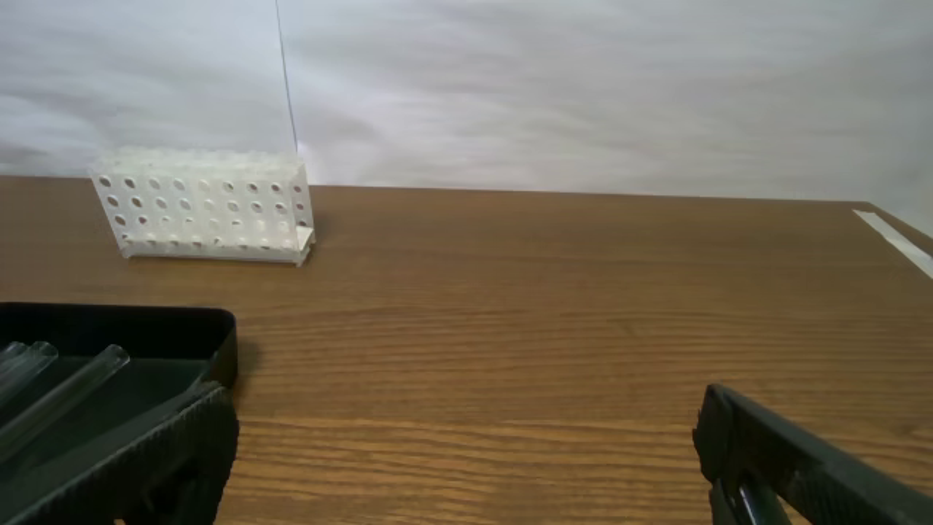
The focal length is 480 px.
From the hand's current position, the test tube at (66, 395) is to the left.
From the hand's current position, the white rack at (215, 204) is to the left.
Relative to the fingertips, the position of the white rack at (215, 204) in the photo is higher.
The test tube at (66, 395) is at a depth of 310 millimeters.
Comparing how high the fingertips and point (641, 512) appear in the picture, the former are higher.
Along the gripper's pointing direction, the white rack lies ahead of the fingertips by 310 millimeters.
